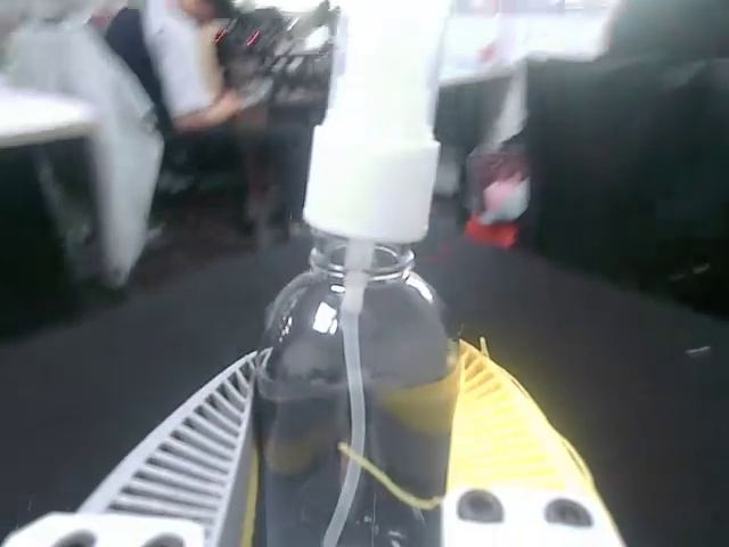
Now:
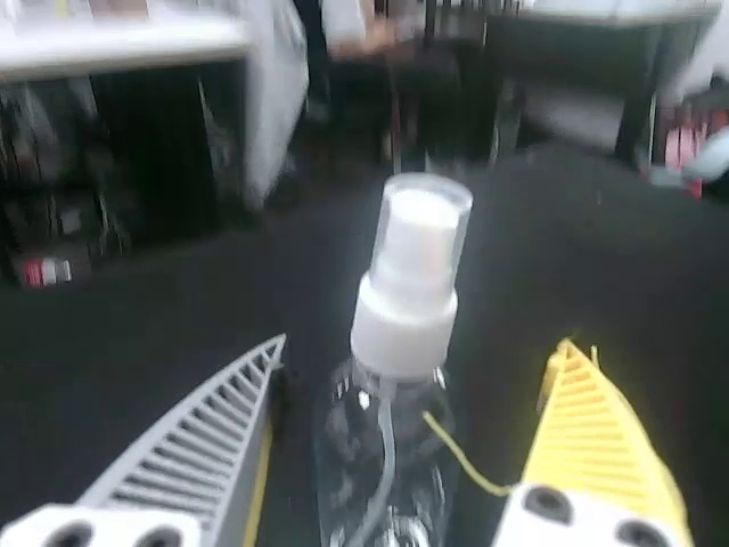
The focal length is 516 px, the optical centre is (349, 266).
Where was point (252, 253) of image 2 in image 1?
[99, 337]
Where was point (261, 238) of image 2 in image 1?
[108, 322]
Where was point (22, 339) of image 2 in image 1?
out of view
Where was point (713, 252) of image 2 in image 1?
[497, 280]
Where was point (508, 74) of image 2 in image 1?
hidden
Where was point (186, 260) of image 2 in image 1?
[30, 354]
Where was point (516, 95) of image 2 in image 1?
hidden
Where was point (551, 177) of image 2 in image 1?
hidden
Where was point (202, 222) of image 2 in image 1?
[58, 307]
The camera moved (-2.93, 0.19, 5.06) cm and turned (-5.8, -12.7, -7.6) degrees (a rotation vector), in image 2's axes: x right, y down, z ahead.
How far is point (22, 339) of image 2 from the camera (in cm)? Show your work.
In image 1: out of view, so can't triangulate
Depth by eye ≈ 28.9 cm
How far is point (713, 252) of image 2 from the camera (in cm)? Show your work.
In image 1: (497, 280)
Lens distortion: small
Corrected for the turn = (497, 280) rotated by (5.8, 12.7, 7.6) degrees = (631, 256)
Shift in x = 631 − 713 = -82 px
Pixels from centre = 631 − 349 = 282 px
Depth = (focal length × move right − pixels from centre × move ahead) ÷ shift = (516 × (-2.93) − 282 × 5.06) ÷ (-82) = (-1511.88 − 1426.92) ÷ (-82) = -2938.8 ÷ (-82) = 35.8 cm
